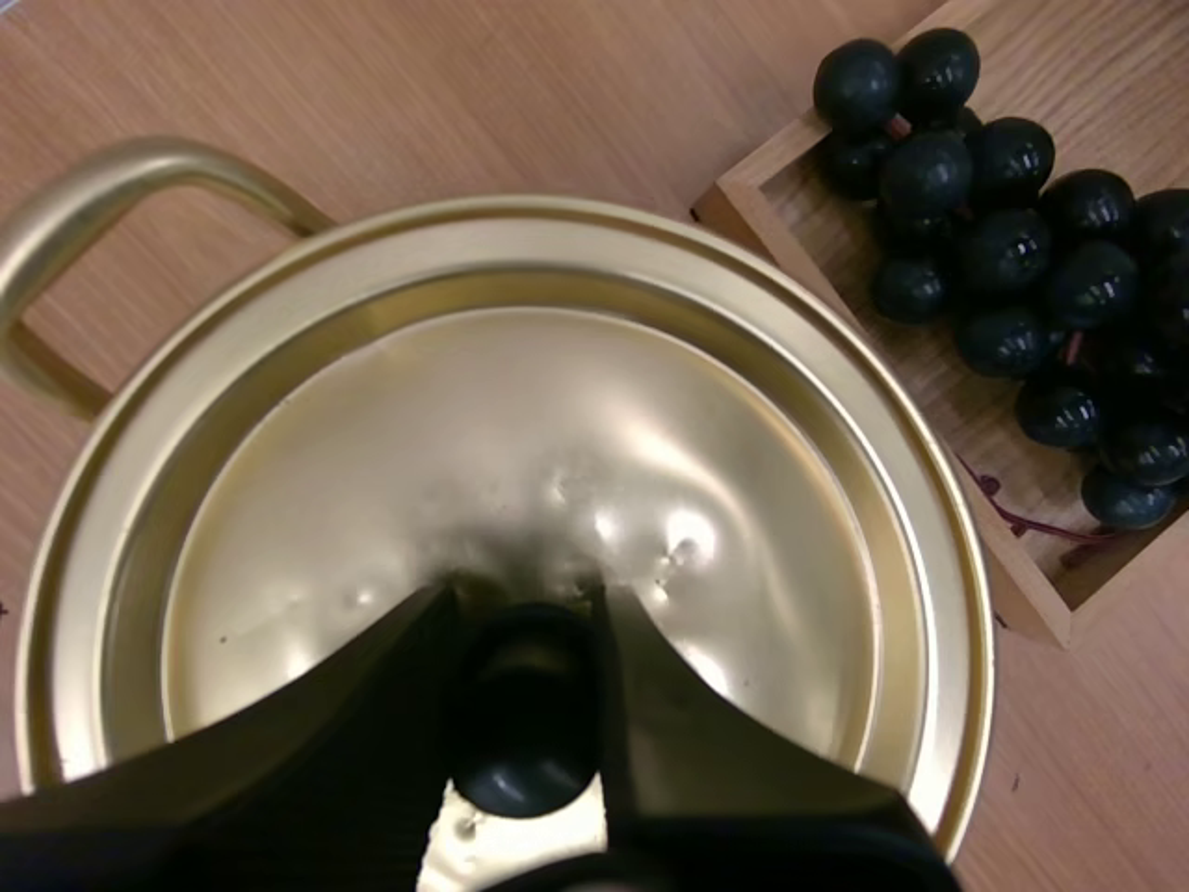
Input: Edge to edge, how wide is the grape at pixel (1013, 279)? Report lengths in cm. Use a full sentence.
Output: The breadth of the grape at pixel (1013, 279) is about 1.9 cm.
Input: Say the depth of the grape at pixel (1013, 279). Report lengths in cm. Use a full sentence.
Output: Looking through the camera, the grape at pixel (1013, 279) is about 16.9 cm away.
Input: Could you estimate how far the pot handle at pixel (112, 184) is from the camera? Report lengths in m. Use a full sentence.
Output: The z-distance from the camera to the pot handle at pixel (112, 184) is 0.102 m.
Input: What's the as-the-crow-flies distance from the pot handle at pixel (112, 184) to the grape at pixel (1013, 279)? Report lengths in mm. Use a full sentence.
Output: The distance from the pot handle at pixel (112, 184) to the grape at pixel (1013, 279) is 179 mm.
